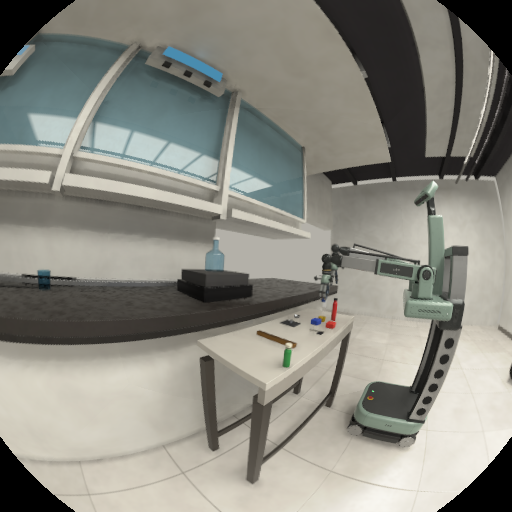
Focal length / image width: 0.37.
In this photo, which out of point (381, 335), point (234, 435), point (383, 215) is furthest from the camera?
point (383, 215)

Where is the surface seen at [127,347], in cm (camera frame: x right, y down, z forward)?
(-57.4, 40.9, 63.7)

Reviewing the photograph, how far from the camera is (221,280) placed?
3.416 feet

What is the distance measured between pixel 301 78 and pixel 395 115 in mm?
1713

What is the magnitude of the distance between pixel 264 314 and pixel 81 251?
3.815 ft

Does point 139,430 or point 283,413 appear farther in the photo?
point 283,413

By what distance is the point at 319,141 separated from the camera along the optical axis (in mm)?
1983

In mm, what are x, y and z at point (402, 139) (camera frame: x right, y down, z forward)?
(2411, -1917, 2014)

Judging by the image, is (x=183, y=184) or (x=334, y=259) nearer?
(x=334, y=259)

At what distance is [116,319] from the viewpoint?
507 millimetres

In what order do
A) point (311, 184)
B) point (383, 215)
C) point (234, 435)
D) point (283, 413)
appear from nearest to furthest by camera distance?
point (234, 435), point (283, 413), point (311, 184), point (383, 215)

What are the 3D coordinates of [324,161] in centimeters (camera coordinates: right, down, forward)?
(102.8, -141.8, 246.1)

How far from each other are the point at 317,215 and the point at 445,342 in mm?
3333

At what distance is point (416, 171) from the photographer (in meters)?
2.753

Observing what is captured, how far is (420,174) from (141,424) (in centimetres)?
556.6

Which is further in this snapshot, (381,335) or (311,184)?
(311,184)

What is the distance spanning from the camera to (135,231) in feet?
3.331

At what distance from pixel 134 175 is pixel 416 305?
5.601 feet

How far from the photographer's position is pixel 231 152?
1262 millimetres

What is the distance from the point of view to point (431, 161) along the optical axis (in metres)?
2.209

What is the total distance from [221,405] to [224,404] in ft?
0.089

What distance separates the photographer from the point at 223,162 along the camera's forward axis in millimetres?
1259

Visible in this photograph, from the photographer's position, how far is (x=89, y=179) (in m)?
0.589
